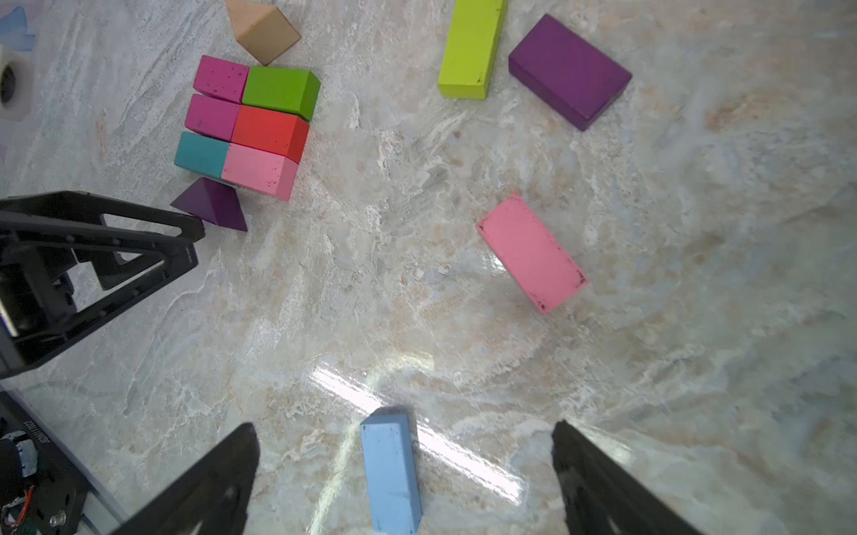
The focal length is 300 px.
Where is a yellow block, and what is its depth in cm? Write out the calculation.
Location: (474, 28)
Edge pixels: (447, 42), (495, 52)
Size in pixels = sqrt((495 - 447)^2 + (52 - 42)^2) = 49 px
True size ≈ 3.1 cm
Depth = focal length * true size / size in pixels = 300 * 3.1 / 49 = 19.0 cm
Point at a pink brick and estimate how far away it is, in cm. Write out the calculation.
Location: (531, 253)
Edge pixels: (495, 209), (566, 298)
Size in pixels = sqrt((566 - 495)^2 + (298 - 209)^2) = 114 px
True size ≈ 6.0 cm
Depth = focal length * true size / size in pixels = 300 * 6.0 / 114 = 15.8 cm
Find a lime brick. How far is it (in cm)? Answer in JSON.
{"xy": [284, 90], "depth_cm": 23.0}
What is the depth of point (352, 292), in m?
0.217
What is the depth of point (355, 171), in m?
0.222
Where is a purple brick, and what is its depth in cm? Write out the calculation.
Location: (576, 79)
Edge pixels: (525, 37), (609, 104)
Size in pixels = sqrt((609 - 525)^2 + (104 - 37)^2) = 107 px
True size ≈ 6.1 cm
Depth = focal length * true size / size in pixels = 300 * 6.1 / 107 = 17.1 cm
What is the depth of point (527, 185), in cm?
18.3
